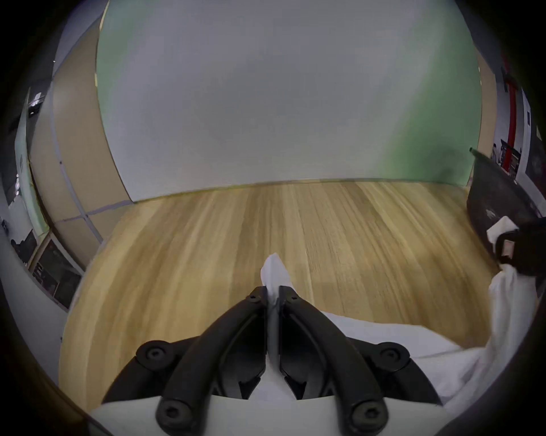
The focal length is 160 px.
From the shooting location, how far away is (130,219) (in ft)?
0.931

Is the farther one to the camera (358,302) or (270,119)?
(270,119)

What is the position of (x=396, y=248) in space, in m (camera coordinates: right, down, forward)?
(0.170, 0.041, 0.180)

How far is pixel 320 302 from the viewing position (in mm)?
145

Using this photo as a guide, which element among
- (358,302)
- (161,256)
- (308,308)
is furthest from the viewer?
(161,256)

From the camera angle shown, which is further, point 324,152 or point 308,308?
point 324,152

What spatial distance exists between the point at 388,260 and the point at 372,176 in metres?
0.236

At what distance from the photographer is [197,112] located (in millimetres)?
232

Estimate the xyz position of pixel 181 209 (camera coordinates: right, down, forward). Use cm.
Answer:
(-18.4, -1.9, 29.1)

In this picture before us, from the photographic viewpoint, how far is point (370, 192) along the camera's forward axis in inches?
11.23

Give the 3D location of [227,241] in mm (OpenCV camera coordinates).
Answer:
(-65, 32, 219)

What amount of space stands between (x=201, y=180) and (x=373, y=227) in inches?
13.29

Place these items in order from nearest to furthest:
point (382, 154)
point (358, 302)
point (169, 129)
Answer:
point (358, 302)
point (169, 129)
point (382, 154)

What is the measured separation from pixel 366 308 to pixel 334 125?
29.9 centimetres

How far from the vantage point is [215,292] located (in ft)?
0.529

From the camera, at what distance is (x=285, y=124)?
0.856ft

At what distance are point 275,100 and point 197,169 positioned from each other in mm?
204

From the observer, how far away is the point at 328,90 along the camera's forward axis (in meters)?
0.218

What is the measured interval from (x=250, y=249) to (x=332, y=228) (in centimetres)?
11.7

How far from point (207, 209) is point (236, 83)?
23.3cm

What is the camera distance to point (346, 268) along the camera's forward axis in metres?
0.171

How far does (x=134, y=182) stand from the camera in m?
0.300

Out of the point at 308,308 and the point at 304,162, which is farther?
the point at 304,162
